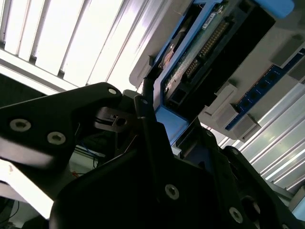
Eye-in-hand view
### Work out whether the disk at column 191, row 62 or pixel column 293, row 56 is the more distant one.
pixel column 293, row 56

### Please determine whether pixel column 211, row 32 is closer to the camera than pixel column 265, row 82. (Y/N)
Y

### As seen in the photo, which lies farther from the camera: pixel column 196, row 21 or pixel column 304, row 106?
pixel column 304, row 106

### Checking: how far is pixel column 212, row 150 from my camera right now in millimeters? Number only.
101

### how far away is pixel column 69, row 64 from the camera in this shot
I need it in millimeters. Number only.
257

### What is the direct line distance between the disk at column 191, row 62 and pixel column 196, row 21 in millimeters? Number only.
47

